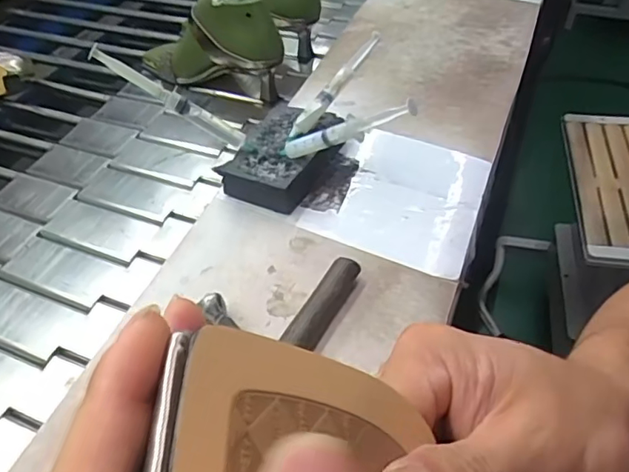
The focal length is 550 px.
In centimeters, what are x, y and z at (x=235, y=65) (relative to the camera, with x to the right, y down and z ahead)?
(-10.7, -23.1, 73.5)

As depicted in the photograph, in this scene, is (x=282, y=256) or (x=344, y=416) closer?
(x=344, y=416)

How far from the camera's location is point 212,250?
499 millimetres

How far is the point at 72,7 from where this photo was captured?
3.427 feet

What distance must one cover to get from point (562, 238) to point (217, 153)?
2.748 feet

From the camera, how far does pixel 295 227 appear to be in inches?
20.31

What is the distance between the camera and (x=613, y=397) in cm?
20.8

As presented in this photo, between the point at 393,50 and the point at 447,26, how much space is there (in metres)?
0.099

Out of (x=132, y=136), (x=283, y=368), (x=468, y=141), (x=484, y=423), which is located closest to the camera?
(x=283, y=368)

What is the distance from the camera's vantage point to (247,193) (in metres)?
0.532

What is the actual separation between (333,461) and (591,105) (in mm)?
2217

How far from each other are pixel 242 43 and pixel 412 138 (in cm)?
27.0

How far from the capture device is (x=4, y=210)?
2.080 feet

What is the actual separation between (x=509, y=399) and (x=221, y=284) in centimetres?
31.8

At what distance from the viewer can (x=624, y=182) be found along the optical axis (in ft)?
3.119

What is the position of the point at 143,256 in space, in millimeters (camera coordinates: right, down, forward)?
(-183, 21, 576)

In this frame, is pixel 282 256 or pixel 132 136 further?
pixel 132 136

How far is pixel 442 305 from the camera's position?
455mm

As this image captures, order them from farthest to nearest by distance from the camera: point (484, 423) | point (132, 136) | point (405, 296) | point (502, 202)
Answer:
point (502, 202), point (132, 136), point (405, 296), point (484, 423)

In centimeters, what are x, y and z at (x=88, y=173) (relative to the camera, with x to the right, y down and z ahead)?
(-28.2, -7.8, 67.2)

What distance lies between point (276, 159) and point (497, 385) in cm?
38.5

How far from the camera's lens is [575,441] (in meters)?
0.180
